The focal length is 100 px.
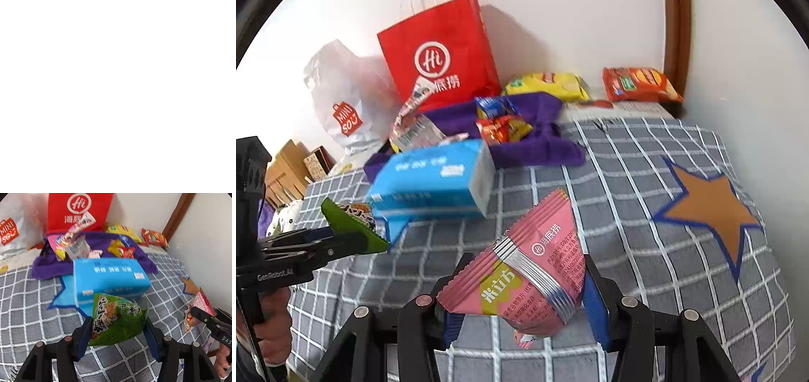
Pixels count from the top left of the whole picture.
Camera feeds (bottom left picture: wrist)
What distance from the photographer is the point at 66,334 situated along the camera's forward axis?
0.153 m

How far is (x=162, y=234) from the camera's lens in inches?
23.91

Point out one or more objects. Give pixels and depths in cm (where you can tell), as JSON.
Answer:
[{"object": "purple towel", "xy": [52, 269], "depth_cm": 19.7}, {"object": "red paper bag", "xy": [79, 204]}, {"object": "grey checked cloth", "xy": [19, 318]}, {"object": "blue tissue pack", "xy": [109, 279], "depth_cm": 18.4}, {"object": "white plastic bag", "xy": [7, 231]}, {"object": "green snack packet", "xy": [116, 318], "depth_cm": 9.6}]

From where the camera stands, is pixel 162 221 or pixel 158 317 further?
pixel 162 221

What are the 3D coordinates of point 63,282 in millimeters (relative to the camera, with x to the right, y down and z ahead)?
(-122, -14, 220)

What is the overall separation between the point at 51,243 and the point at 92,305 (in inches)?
7.97

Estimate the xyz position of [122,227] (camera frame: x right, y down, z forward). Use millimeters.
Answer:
(30, -296, 444)

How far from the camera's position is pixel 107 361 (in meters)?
0.137

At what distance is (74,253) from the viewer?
228mm

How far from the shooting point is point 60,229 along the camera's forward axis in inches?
11.86

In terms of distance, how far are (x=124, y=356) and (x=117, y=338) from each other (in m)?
0.086

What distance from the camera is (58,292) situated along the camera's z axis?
199 mm

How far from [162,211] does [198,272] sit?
1.419ft

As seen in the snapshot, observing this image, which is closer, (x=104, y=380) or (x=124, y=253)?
(x=104, y=380)

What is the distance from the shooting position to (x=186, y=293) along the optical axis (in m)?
0.318

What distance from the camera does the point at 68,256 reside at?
0.764 feet

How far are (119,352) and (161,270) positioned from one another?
12.58 inches

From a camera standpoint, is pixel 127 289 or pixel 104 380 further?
pixel 127 289
